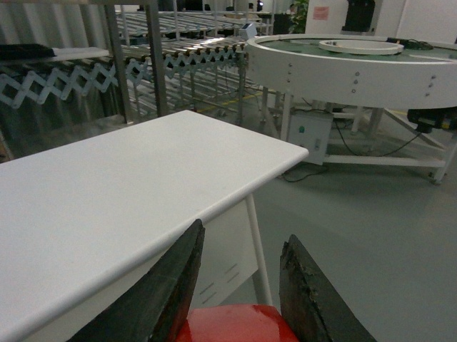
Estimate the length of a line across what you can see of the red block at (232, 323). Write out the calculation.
Physical span ~ 2.7 cm
Edges: (186, 323), (285, 323)
Span in pixels = 285 - 186 = 99 px
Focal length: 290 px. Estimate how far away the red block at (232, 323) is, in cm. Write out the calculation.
Depth = focal length * physical span / span in pixels = 290 * 2.7 / 99 = 7.9 cm
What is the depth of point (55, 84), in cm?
157.6
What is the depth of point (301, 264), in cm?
8.1
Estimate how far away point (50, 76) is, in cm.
151.5
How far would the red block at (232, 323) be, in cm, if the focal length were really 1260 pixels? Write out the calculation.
Depth = focal length * physical span / span in pixels = 1260 * 2.7 / 99 = 34.4 cm
